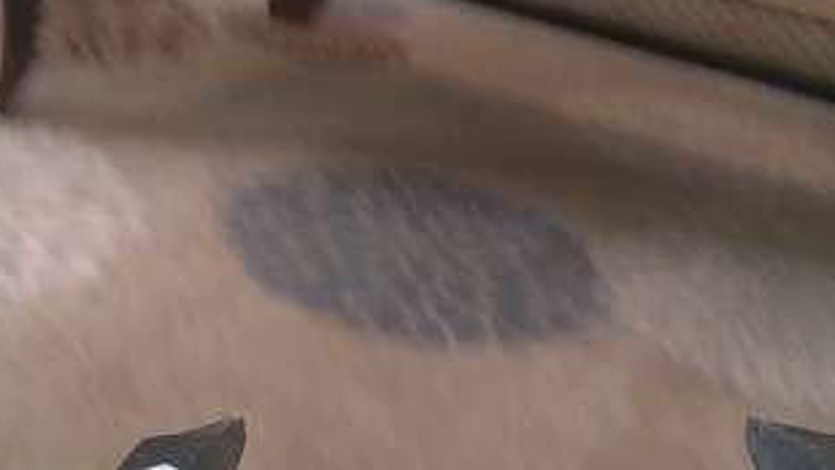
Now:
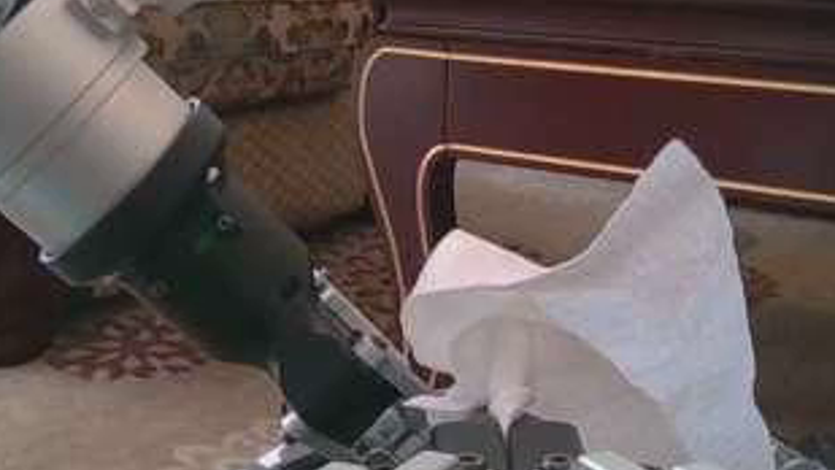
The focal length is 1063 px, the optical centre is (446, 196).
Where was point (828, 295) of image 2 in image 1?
[456, 67]
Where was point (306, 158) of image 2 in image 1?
out of view
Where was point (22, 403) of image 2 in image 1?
out of view
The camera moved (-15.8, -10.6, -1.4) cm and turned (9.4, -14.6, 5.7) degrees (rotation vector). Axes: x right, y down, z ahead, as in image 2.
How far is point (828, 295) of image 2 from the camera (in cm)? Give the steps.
Same point in image 1: (456, 67)
Lens distortion: small
Without the rotation = (456, 67) rotated by (-9.4, 14.6, -5.7) degrees = (728, 227)
Parallax in x = 728 - 828 = -100 px
Pixels from centre = 728 - 446 = 282 px
Depth = (focal length * move right - pixels from centre * move ahead) / parallax = (1063 * (-15.8) - 282 * (-1.4)) / (-100) = (-16795.4 - (-394.8)) / (-100) = -16400.6 / (-100) = 164.0 cm
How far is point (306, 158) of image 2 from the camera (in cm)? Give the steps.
Same point in image 1: out of view, so can't triangulate
Depth: about 172.6 cm
